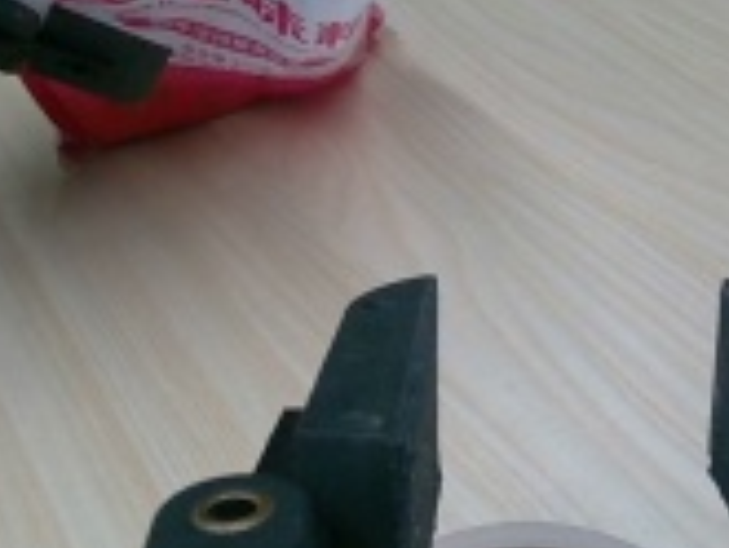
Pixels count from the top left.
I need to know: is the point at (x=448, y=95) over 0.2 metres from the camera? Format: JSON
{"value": true}
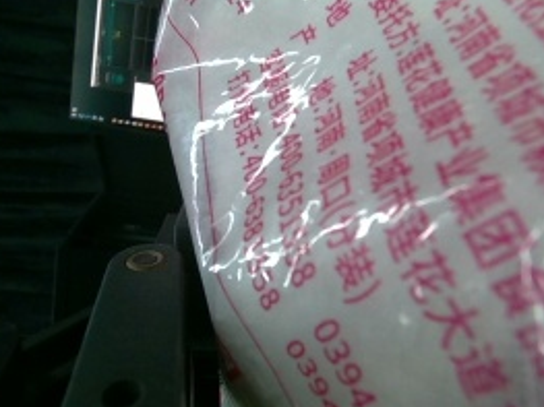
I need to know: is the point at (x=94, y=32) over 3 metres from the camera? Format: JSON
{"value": false}
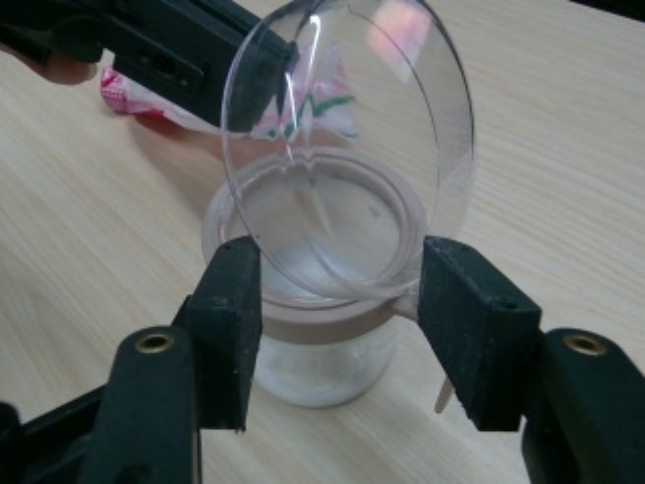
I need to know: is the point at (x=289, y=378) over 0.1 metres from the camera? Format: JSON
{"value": true}
